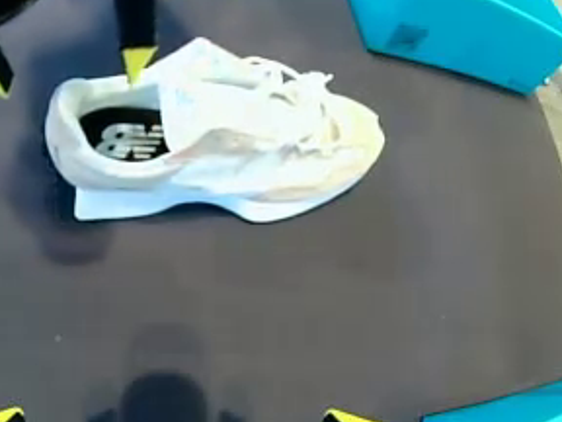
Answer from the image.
depth reading for the shoe @ (x=215, y=149) = 0.273 meters
depth to point (x=239, y=356) = 0.320 meters
point (x=453, y=223) farther than point (x=28, y=405) by = 0.167 meters
point (x=352, y=354) range from camera = 0.346 meters
farther item, point (x=342, y=6) vs point (x=155, y=270) = point (x=342, y=6)
point (x=280, y=217) distance to camera = 0.363 meters
Euclidean the shoe @ (x=215, y=149)–point (x=342, y=6) = 0.353 meters
d(point (x=352, y=354), point (x=280, y=217)) = 0.136 meters
